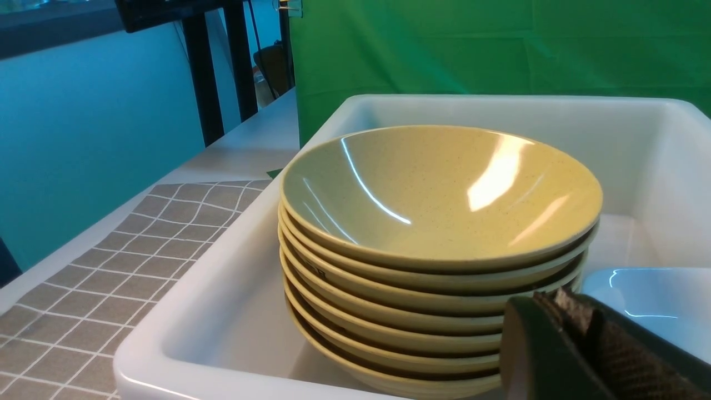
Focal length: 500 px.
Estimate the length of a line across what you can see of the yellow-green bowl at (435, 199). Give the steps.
Actual span ~ 21.6 cm
Edges: (281, 195), (602, 202)
Apparent span = sqrt((602 - 281)**2 + (202 - 195)**2) = 321 px
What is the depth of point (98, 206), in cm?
185.8
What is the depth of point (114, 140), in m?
1.960
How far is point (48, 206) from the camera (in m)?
1.666
